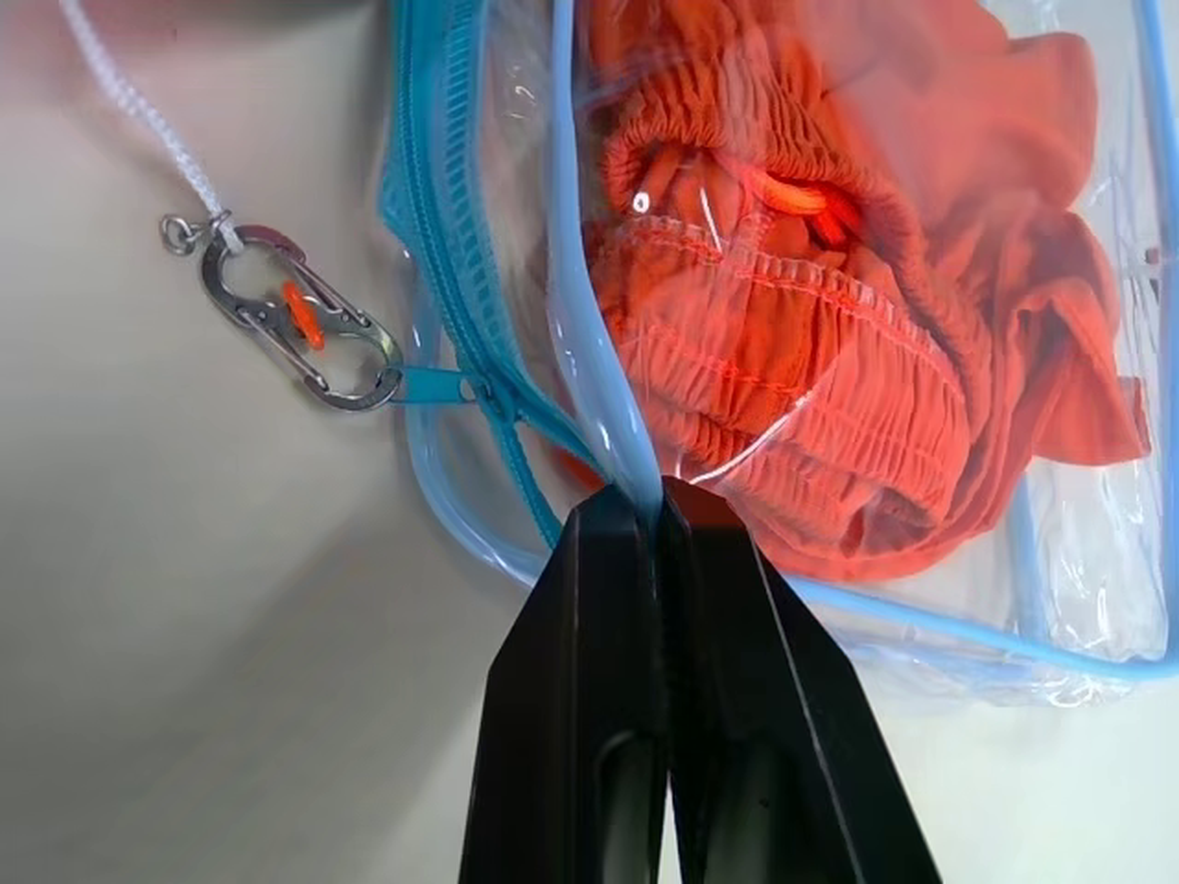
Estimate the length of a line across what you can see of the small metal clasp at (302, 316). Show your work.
Actual size ~ 1.2 cm
Endpoints: (273, 348), (330, 288)
Size in the image = sqrt((330 - 273)**2 + (348 - 288)**2) = 83 px
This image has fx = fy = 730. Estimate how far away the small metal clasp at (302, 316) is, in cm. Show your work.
Distance = focal length * actual size / size in the image = 730 * 1.2 / 83 = 10.6 cm
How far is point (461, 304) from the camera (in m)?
0.10
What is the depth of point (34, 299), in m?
0.09
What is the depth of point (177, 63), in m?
0.10
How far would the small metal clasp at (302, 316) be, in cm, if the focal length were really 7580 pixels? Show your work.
Distance = focal length * actual size / size in the image = 7580 * 1.2 / 83 = 109.6 cm
